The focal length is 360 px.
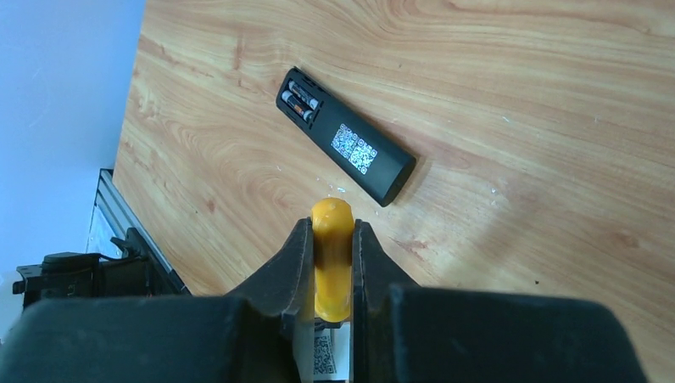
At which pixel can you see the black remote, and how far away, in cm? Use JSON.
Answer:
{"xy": [362, 154], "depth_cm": 25.1}

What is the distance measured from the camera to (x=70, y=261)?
415mm

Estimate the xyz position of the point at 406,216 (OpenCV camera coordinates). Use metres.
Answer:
(0.046, 0.017, 0.245)

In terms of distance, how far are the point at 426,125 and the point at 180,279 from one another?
1.238ft

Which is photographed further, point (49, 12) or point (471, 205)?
point (49, 12)

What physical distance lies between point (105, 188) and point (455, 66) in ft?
2.242

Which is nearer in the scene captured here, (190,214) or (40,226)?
(190,214)

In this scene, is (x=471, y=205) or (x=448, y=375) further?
(x=471, y=205)

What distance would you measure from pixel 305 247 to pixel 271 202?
23.8 centimetres

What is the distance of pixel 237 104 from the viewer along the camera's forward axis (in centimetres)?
38.7

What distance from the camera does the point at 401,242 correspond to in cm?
24.6

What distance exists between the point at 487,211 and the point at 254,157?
23.1cm

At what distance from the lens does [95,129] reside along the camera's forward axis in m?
0.654

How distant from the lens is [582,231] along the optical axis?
179 mm

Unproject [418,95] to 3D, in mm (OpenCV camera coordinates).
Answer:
(54, -64, 241)

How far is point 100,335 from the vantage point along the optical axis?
3.3cm

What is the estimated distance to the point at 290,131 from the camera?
327 mm

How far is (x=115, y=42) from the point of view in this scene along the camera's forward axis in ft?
2.004
